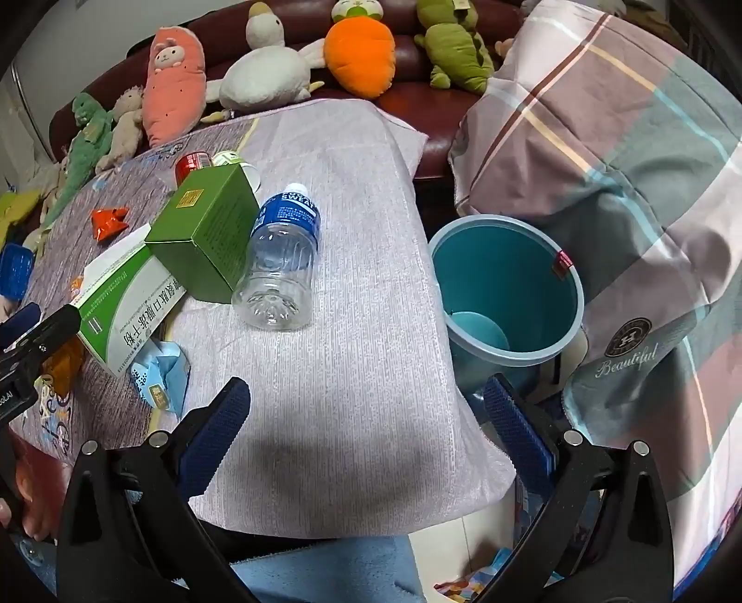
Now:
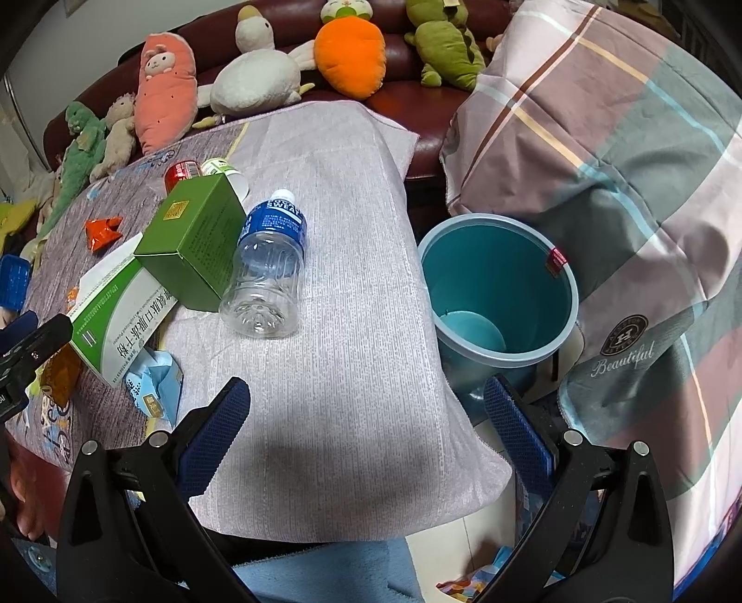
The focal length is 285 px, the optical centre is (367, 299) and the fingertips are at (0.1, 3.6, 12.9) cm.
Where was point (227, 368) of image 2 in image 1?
[237, 360]
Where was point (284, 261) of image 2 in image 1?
[299, 253]
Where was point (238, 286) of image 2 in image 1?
[251, 276]
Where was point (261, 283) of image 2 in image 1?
[276, 273]
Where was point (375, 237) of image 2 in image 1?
[388, 233]
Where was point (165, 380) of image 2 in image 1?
[173, 371]
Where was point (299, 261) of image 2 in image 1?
[314, 253]
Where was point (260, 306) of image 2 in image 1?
[274, 297]
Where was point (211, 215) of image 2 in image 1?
[226, 204]
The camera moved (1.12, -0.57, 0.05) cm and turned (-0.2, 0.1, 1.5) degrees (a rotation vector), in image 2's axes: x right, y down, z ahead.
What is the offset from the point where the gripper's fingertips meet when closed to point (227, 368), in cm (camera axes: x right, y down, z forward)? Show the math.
Same point in image 1: (237, 360)
Lens distortion: too large to triangulate
Depth ≈ 22.1 cm
Right of the camera ≈ -12.1 cm
Down from the camera ≈ 6.0 cm
From the fingertips = (right, down, depth) - fingertips = (-12.1, 6.0, 22.1) - (0.1, 3.6, 12.9) = (-12.2, 2.4, 9.2) cm
Between the fingers? no
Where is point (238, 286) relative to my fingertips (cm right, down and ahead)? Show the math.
Same point in image 1: (251, 276)
Lens distortion: too large to triangulate
Depth ≈ 20.9 cm
Right of the camera ≈ -10.2 cm
Down from the camera ≈ -1.0 cm
From the fingertips = (right, down, depth) - fingertips = (-10.2, -1.0, 20.9) - (0.1, 3.6, 12.9) = (-10.3, -4.6, 8.0) cm
Between the fingers? no
